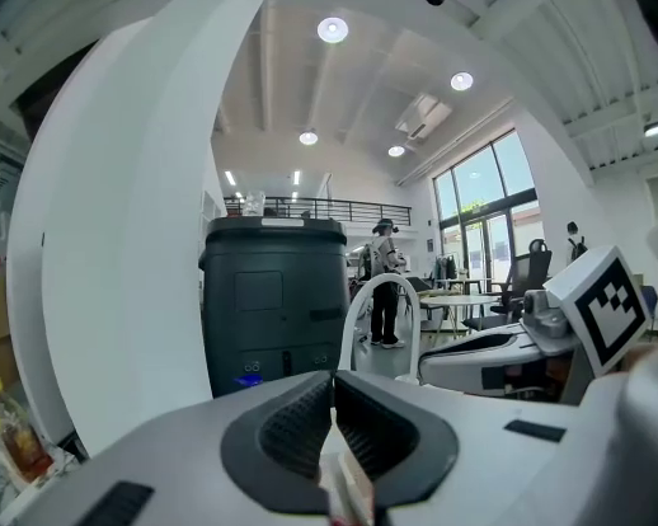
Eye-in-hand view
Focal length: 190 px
Less than 8800 mm between the lens and the surface at 297,201? Return a boolean. true
Give the depth of the surface at 379,423 relative to the camera. ~62 mm
What's the z-distance of the surface at 191,362 from the camera? ~307 mm
Work out how far the surface at 255,127 is from the surface at 422,367. ~6604 mm
In this picture, how far from the camera is the surface at 169,281? ~270 mm
Please compute the straight-line distance between the surface at 169,281 and the surface at 379,423. ~361 mm
